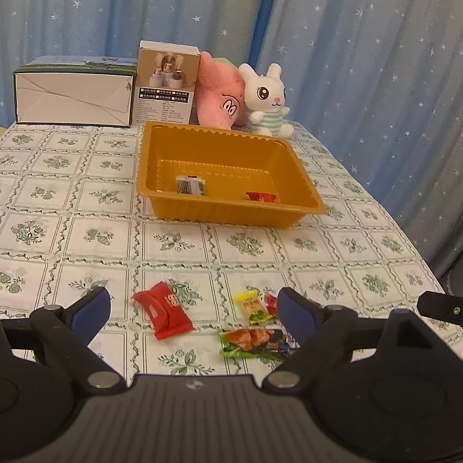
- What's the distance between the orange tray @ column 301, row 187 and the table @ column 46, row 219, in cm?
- 38.6 centimeters
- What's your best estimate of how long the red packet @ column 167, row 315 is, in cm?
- 5.5 centimeters
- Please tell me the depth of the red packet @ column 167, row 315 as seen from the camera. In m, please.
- 0.289 meters
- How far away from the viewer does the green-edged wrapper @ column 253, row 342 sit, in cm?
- 28.3 centimeters
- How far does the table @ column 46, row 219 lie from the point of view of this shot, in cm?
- 38.8 centimeters
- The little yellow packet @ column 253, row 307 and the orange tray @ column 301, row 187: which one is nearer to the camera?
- the little yellow packet
